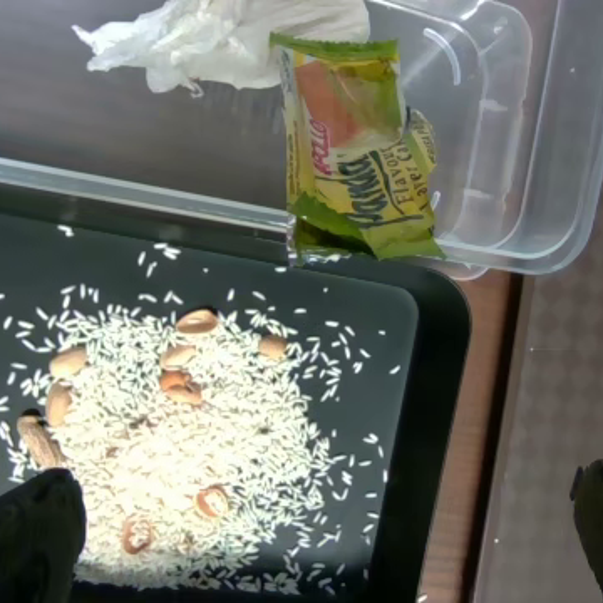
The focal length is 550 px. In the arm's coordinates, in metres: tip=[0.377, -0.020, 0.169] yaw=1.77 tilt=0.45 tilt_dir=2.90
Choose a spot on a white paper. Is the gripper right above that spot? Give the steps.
White paper: pixel (195, 41)
Where the gripper would land: (250, 354)
Gap right in the image ≈ -0.025 m
Gap up in the image ≈ 0.129 m
Image right, in the arm's axes = (cos(yaw), sin(yaw)) = (cos(1.77), sin(1.77)) = (-0.198, 0.980)
Image up, in the arm's axes = (-sin(yaw), cos(yaw)) = (-0.980, -0.198)
Move = gap right × image right + gap up × image up = -0.025 × (-0.198, 0.980) + 0.129 × (-0.980, -0.198) = (-0.121, -0.050) m
New position = tip + move = (0.377, -0.020) + (-0.121, -0.050) = (0.256, -0.070) m
Length of the move = √((-0.121)² + (-0.050)²) = 0.131 m
Lined up (within 0.02 m)? 0.131 ≥ 0.02, so no
